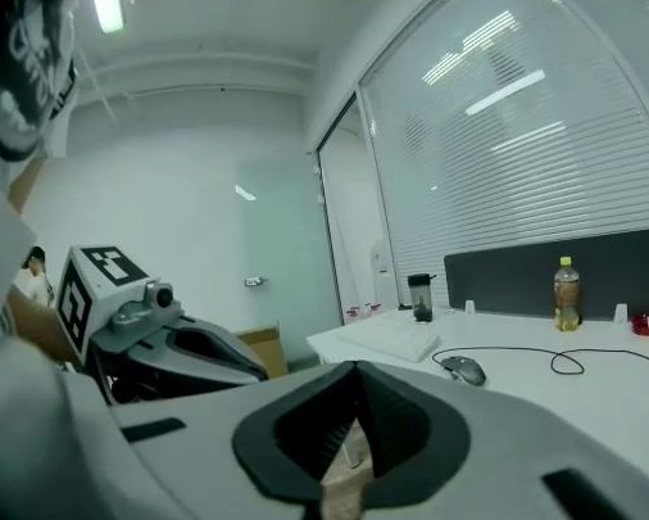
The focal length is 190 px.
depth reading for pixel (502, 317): 50 cm.
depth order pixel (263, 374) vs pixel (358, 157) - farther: Pixel (358, 157).
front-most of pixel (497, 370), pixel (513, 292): Pixel (497, 370).
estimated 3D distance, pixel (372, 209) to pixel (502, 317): 193 cm.
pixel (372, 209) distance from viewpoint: 224 cm.
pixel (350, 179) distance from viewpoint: 215 cm.
